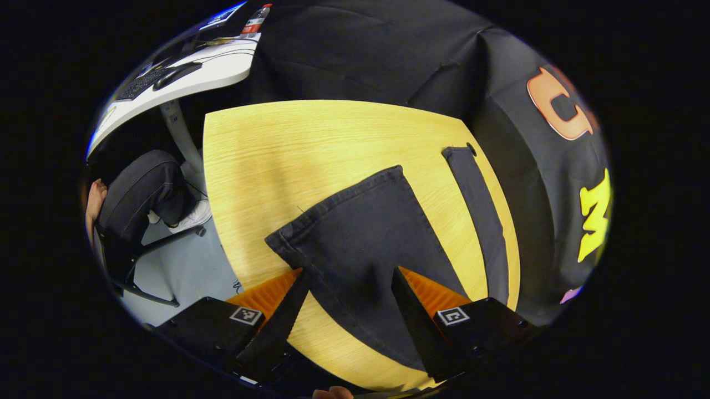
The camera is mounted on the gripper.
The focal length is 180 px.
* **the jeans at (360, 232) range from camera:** 0.175 m
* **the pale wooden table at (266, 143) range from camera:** 0.166 m
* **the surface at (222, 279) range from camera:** 0.593 m
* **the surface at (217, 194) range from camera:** 0.130 m
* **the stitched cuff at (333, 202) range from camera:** 0.173 m
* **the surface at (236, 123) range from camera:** 0.157 m
